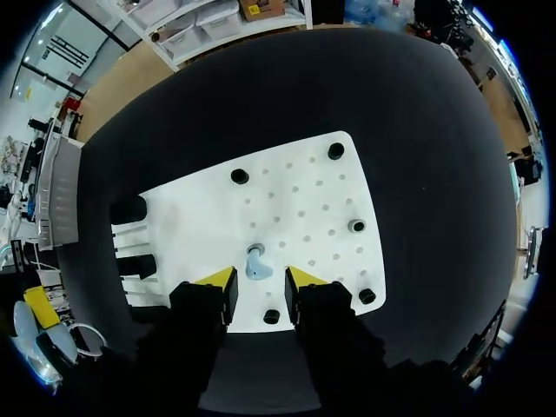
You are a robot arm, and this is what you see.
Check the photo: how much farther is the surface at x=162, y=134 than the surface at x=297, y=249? ~1.9in
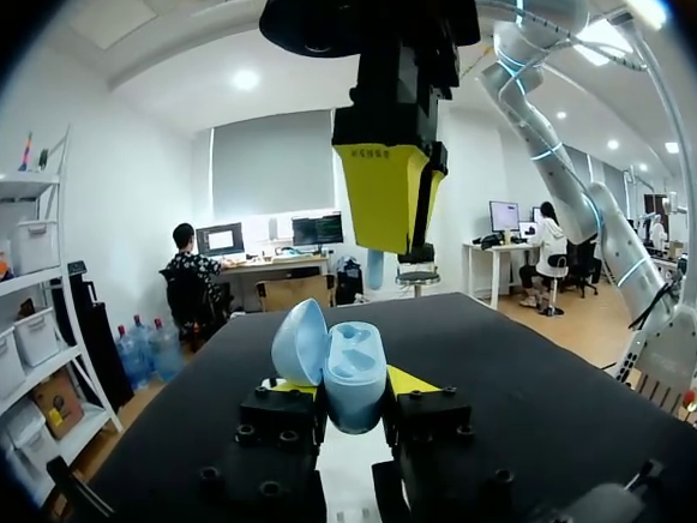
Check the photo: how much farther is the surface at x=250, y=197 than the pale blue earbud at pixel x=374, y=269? ~103.7in
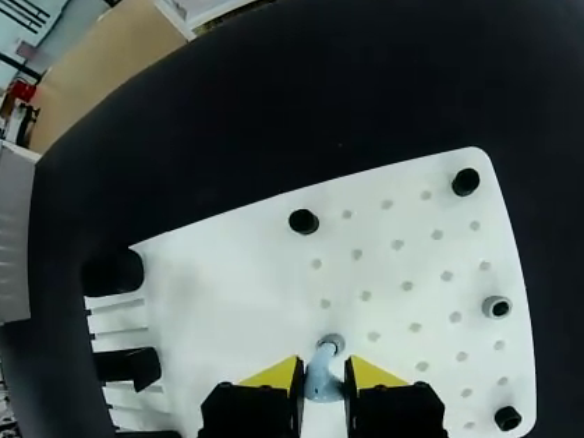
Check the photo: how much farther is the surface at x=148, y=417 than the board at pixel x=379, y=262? ~1.0in
